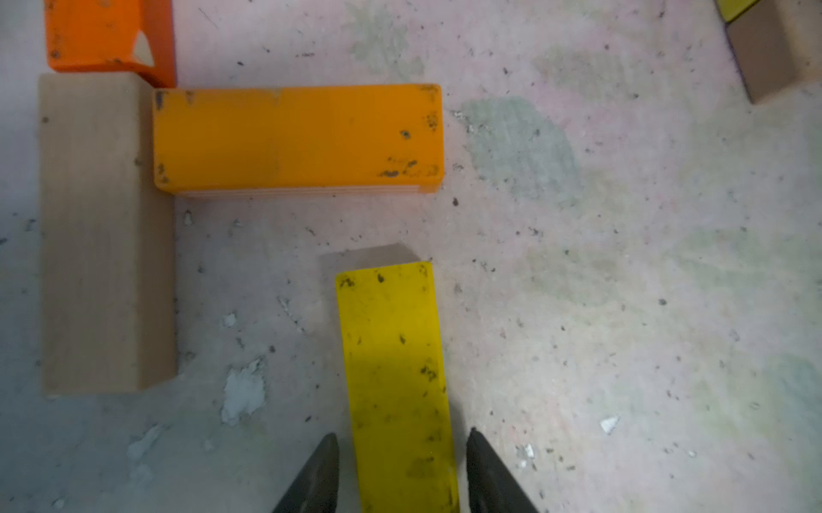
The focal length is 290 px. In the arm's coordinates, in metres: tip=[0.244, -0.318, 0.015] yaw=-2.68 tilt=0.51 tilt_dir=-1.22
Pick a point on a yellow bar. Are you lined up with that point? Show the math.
Yellow bar: at (396, 355)
Where the gripper would land: (402, 436)
Offset right in the picture ≈ -0.003 m
Offset up in the picture ≈ 0.027 m
Picture right, in the arm's axes = (cos(yaw), sin(yaw)) = (cos(-2.68), sin(-2.68)) = (-0.895, -0.445)
Picture up, in the arm's axes = (-sin(yaw), cos(yaw)) = (0.445, -0.895)
Move = offset right × picture right + offset up × picture up = -0.003 × (-0.895, -0.445) + 0.027 × (0.445, -0.895) = (0.015, -0.023) m
Target = tip + move = (0.244, -0.318) + (0.015, -0.023) = (0.259, -0.341) m
Length of the move = √(0.015² + (-0.023)²) = 0.027 m
Lined up (within 0.02 m)? 0.027 ≥ 0.02, so no
